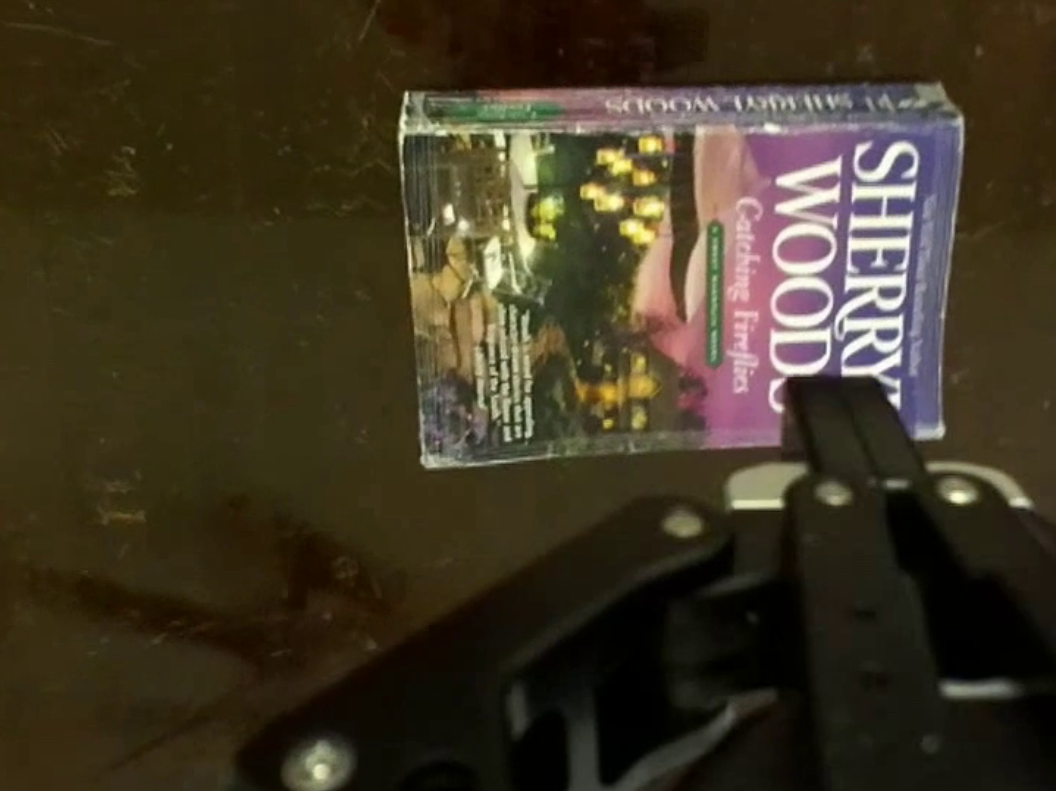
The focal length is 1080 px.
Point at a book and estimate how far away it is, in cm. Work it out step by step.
Location: (682, 239)
Edges: (411, 280), (948, 267)
Size in pixels = sqrt((948 - 411)**2 + (280 - 267)**2) = 537 px
True size ~ 17.2 cm
Depth = focal length * true size / size in pixels = 1080 * 17.2 / 537 = 34.6 cm
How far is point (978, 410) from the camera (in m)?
0.40
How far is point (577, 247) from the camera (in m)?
0.34
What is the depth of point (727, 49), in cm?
33.9
